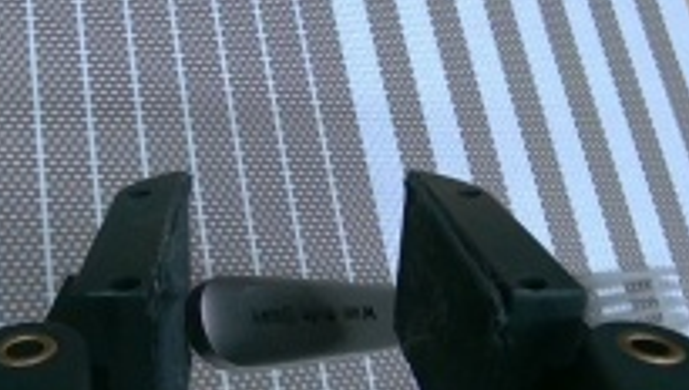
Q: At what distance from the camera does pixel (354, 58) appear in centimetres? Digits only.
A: 22.7
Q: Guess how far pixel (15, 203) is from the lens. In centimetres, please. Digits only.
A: 16.9
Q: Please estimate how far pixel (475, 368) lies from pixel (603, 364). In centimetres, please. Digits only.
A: 1.6
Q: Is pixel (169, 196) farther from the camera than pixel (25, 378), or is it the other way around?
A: pixel (169, 196)
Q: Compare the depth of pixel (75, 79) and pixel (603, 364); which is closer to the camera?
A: pixel (603, 364)
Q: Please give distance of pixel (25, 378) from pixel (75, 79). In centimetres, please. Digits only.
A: 13.6
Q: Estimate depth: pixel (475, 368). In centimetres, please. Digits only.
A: 8.9
